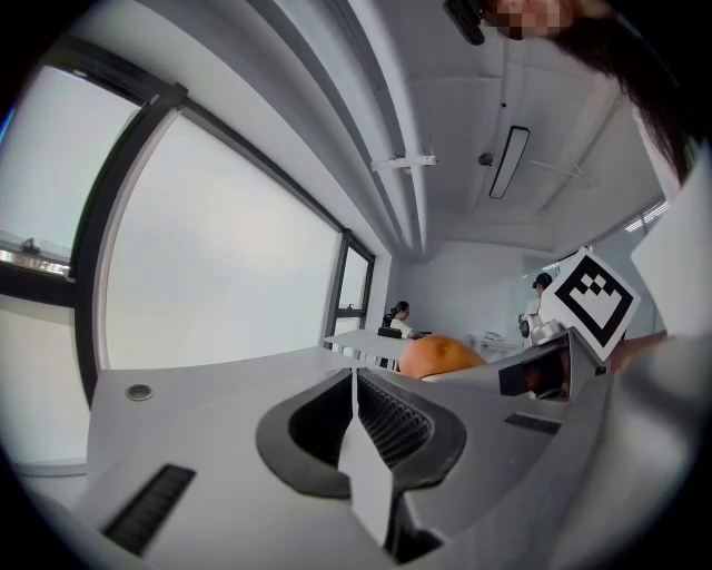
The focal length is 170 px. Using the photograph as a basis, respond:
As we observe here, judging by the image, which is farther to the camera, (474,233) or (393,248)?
(474,233)

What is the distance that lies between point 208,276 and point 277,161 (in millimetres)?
738

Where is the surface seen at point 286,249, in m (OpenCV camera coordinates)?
(-0.463, -0.235, 1.088)

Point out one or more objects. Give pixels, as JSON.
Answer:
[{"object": "food", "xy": [438, 356]}]

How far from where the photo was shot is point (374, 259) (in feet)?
7.879

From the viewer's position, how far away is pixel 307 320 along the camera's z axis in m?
1.361

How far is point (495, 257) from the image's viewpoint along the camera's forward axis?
2497mm

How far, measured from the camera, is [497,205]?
2498mm

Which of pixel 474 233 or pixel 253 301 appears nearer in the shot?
pixel 253 301

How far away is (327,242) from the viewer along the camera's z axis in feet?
4.947

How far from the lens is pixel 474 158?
173.0 cm

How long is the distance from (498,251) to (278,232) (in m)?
3.477

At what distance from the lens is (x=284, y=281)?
1102 mm

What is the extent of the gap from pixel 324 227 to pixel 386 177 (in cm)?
67.1

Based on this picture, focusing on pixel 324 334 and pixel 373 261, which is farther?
pixel 373 261

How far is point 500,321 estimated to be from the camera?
231.2 cm

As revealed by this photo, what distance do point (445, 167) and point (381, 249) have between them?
170.7cm

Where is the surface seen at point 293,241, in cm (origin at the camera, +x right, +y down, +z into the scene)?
(-43.4, -30.7, 113.2)
